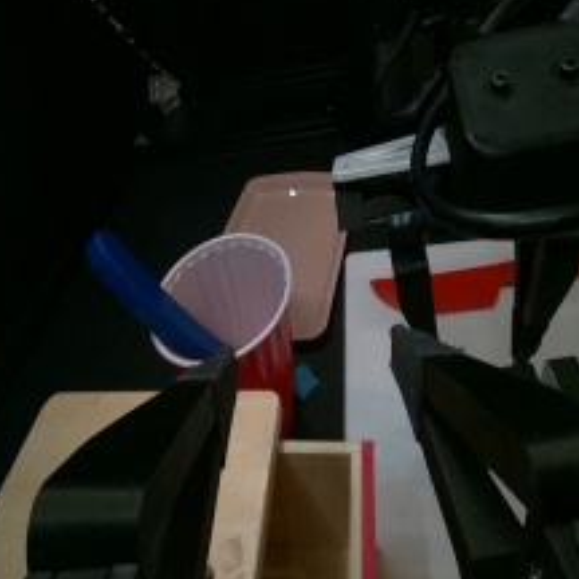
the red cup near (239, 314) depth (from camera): 31 centimetres.
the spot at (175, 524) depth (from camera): 11 centimetres.
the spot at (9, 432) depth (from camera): 37 centimetres.
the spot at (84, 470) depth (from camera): 8 centimetres.
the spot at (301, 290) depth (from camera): 39 centimetres.
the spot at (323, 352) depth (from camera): 35 centimetres.
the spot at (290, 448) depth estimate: 20 centimetres.
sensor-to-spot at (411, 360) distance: 12 centimetres.
